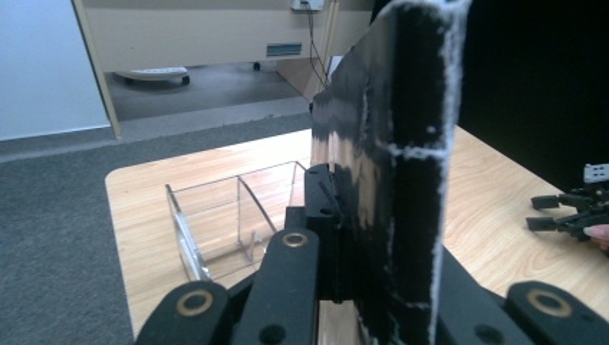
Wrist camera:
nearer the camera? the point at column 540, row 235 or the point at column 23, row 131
the point at column 540, row 235

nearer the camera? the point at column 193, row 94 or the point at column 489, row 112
the point at column 489, row 112

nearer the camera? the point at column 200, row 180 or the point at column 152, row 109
the point at column 200, row 180

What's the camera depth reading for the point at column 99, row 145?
1.45 m

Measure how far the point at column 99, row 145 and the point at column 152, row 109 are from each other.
0.38 m

